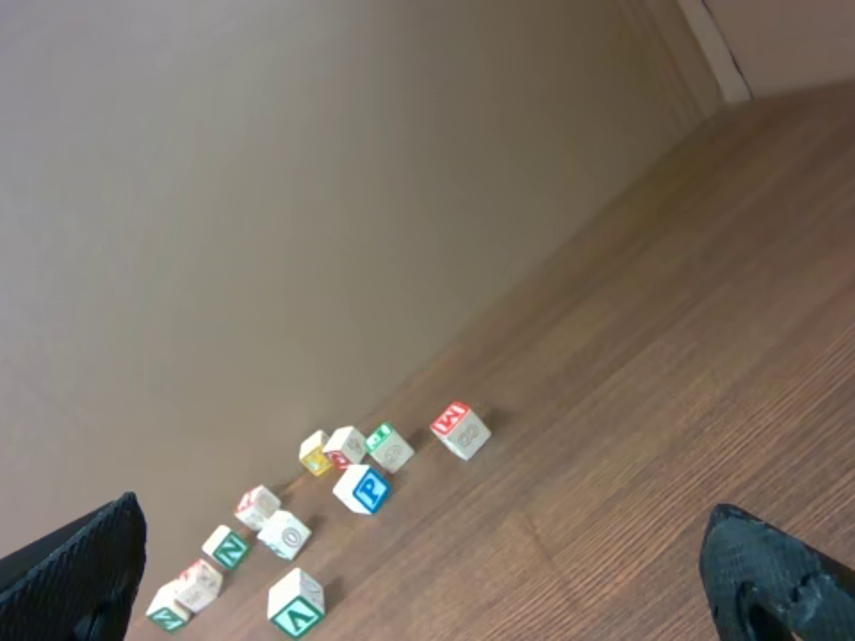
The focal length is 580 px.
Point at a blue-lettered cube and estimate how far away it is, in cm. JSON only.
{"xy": [364, 486], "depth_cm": 48.4}
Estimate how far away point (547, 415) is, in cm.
43.2
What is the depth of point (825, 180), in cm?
43.0
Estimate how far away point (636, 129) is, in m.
0.648
